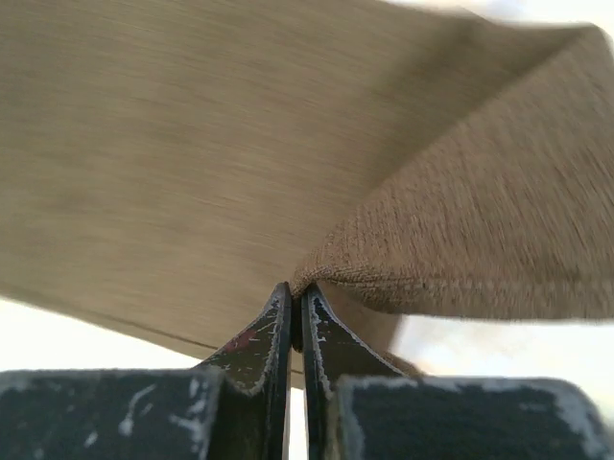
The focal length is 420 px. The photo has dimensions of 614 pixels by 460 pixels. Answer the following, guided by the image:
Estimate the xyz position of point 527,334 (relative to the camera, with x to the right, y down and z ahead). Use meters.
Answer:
(0.137, 0.065, 0.255)

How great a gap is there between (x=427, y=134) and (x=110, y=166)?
7.48 inches

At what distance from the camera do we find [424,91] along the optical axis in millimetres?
224

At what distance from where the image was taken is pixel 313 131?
0.237 meters

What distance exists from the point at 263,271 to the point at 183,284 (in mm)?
54

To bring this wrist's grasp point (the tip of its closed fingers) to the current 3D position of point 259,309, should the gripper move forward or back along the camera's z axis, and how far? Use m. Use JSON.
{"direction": "forward", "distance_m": 0.120}

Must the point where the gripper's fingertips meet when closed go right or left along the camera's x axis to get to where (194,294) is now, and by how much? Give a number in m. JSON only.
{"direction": "left", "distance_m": 0.071}

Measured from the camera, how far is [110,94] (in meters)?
0.245

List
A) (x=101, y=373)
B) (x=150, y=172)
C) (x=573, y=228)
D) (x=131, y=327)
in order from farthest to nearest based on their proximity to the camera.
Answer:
(x=131, y=327) > (x=150, y=172) > (x=573, y=228) > (x=101, y=373)

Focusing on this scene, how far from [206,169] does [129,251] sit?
0.252 feet

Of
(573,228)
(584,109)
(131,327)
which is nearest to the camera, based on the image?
(573,228)

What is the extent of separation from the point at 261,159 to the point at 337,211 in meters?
0.054

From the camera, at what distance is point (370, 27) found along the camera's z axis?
0.220 metres

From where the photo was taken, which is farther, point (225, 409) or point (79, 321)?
point (79, 321)

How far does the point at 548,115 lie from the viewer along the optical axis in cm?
20.1

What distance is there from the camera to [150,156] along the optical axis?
0.252 meters

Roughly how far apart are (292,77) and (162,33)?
7.7 cm

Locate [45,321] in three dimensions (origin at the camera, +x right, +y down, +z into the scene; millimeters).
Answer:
(-184, 64, 289)

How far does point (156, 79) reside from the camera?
240mm

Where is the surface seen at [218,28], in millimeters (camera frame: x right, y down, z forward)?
(-49, -112, 229)

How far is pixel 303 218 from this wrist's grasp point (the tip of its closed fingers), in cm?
10.6

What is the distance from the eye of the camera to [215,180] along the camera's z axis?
251 mm

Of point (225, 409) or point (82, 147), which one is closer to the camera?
point (225, 409)

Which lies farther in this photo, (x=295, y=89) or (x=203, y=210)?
(x=203, y=210)

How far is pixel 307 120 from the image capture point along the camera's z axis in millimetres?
236

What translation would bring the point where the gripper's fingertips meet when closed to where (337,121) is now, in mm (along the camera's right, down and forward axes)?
(20, -83, 85)
